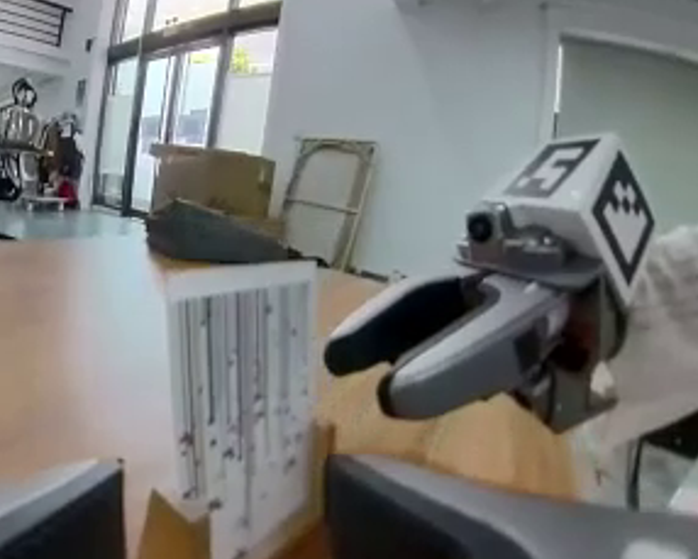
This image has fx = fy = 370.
[INFO] range to the stand at [181, 555] (cm): 11.4
[INFO] estimated 3D distance, the spot at [30, 91] to the stand at [181, 555] (cm): 282.2
[INFO] sensor-to-spot at [257, 279] distance (cm): 13.1
